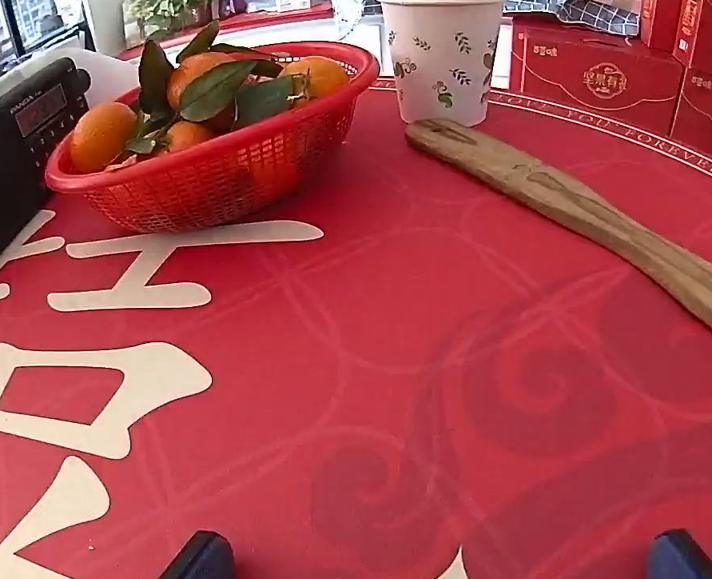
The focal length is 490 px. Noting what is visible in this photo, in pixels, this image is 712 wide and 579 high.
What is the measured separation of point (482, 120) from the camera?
27.6 centimetres

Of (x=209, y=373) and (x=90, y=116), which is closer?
(x=209, y=373)

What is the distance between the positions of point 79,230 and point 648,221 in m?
0.295

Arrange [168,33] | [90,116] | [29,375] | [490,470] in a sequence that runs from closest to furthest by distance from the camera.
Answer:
[490,470] → [29,375] → [90,116] → [168,33]

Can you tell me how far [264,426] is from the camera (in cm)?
13.7

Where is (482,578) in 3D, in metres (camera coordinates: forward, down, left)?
(0.096, 0.066, -0.028)

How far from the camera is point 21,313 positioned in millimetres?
207

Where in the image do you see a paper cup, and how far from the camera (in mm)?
(441, 52), 237 mm

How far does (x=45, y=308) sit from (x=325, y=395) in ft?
0.515

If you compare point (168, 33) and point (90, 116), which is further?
point (168, 33)

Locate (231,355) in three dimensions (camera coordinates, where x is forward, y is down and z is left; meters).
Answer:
(0.160, 0.021, 0.042)

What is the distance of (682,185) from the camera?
0.215 metres

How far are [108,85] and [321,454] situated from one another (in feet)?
1.188

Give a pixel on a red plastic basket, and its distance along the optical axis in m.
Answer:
[228,168], 0.185 m

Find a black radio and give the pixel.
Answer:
(0,156)

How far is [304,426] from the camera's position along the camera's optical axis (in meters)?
0.135

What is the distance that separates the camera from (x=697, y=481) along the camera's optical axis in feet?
0.336

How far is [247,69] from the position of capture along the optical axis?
188mm

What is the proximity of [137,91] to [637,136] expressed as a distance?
0.307 meters

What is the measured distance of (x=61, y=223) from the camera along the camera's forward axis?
0.269m
